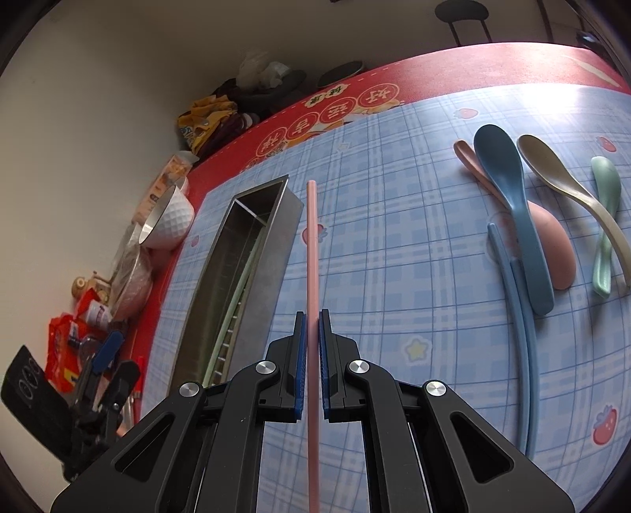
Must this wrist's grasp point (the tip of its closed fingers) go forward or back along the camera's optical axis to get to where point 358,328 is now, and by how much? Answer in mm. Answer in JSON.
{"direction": "forward", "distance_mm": 37}

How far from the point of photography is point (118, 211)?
0.625 meters

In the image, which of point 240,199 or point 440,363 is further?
point 240,199

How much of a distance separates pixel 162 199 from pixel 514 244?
61.9 centimetres

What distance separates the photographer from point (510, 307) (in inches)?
4.34

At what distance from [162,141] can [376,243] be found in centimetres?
99.6

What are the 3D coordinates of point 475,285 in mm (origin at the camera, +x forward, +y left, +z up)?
(131, -106, -15)

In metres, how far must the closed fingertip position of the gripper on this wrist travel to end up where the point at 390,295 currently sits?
0.066

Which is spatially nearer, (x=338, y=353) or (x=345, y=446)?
(x=338, y=353)

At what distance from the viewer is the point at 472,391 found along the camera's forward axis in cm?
10.4

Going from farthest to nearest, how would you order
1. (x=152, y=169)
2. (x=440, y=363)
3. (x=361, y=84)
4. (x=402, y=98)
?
(x=152, y=169) > (x=361, y=84) > (x=402, y=98) > (x=440, y=363)

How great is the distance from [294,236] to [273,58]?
39.42 inches

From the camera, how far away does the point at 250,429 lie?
52mm

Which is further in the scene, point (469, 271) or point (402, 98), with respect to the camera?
point (402, 98)

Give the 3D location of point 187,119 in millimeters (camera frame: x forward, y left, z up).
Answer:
(809, 523, 604)

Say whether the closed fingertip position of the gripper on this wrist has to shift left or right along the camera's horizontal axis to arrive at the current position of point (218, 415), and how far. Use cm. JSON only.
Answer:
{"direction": "left", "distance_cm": 3.0}

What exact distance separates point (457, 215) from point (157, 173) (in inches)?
38.28

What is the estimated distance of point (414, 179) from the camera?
0.642ft

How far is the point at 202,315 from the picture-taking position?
24.1 centimetres

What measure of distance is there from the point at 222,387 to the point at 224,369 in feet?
0.343

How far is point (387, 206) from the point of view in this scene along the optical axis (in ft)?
0.658

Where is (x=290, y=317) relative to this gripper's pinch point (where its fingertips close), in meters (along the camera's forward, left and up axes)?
(0.077, 0.019, -0.011)

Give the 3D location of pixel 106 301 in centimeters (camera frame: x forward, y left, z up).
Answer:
(47.1, 54.4, -10.4)

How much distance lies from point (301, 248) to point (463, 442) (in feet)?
0.683

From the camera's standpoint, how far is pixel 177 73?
2.600ft

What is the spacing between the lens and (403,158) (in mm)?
214

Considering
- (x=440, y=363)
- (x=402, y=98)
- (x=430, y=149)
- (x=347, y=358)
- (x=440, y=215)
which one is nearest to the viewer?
(x=347, y=358)
